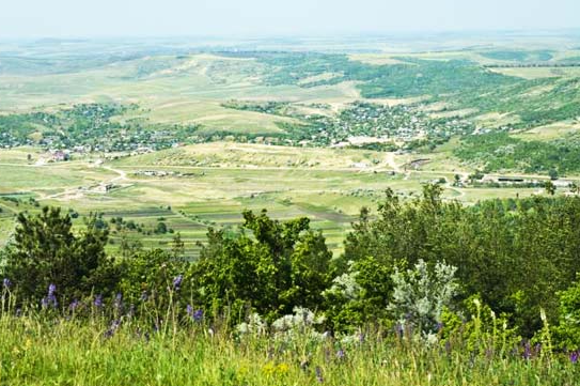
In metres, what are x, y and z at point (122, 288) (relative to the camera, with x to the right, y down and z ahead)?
(-6.11, 3.47, 25.71)

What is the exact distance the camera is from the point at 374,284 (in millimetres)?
27979

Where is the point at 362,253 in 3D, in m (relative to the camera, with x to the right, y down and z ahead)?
(4.55, 3.82, 44.24)

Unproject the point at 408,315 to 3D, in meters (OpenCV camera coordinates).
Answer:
(1.50, 1.55, 8.92)

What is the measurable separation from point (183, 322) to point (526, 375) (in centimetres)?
337

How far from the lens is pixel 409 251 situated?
140 feet

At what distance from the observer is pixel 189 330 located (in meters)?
6.63

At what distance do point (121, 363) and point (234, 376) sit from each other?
100cm

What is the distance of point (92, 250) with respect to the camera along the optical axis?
26.1 metres

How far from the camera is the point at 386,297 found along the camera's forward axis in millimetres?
27906

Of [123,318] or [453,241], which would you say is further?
[453,241]

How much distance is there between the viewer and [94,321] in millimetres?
6780

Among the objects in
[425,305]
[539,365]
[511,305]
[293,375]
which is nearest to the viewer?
[293,375]

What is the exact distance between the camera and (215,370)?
16.3ft

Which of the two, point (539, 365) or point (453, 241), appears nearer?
point (539, 365)

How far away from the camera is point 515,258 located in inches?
1638

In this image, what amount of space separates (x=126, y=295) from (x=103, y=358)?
21.0m

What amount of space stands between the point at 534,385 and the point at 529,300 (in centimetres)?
3187

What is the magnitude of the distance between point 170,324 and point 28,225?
72.1 feet

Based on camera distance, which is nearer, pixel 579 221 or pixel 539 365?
pixel 539 365

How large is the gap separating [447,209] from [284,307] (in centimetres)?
3491

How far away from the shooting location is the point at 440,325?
20.8 feet

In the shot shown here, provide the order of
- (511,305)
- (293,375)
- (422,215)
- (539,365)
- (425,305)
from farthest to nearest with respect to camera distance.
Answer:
(422,215) → (511,305) → (425,305) → (539,365) → (293,375)
